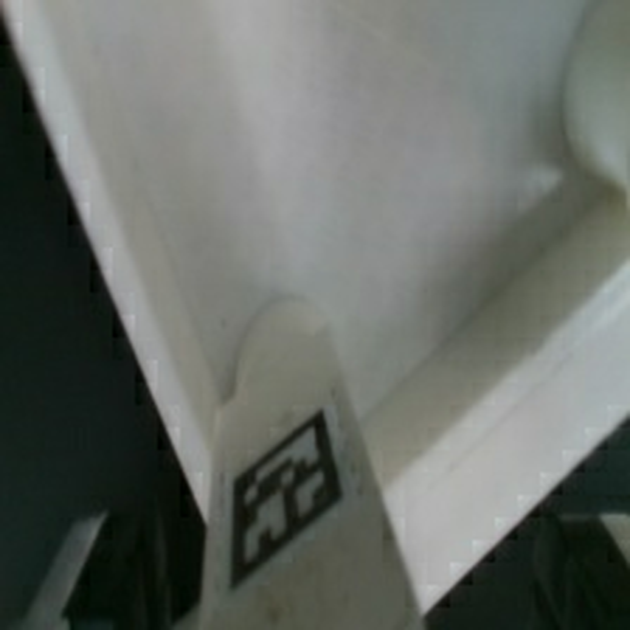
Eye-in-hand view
Operator: distance camera the spot at pixel (7, 217)
Robot: Maybe 12.1 cm.
Operator: Please report the distance between the lens and the spot at pixel (91, 541).
Robot: Around 7.4 cm.
Operator: Tell me the distance from the camera to the spot at pixel (535, 37).
Robot: I'd estimate 13.3 cm.
Operator: Depth reading at the spot at pixel (454, 150)?
Robot: Close to 13.5 cm.
Operator: How far back from the lens is the spot at pixel (85, 262)?
Robot: It's 12.6 cm away.
Operator: Judge whether the spot at pixel (257, 243) lies more than 10 cm away from the camera.
Robot: yep
Operator: I'm wondering how far the spot at pixel (7, 217) is from the spot at pixel (91, 541).
Robot: Roughly 7.6 cm in a straight line.
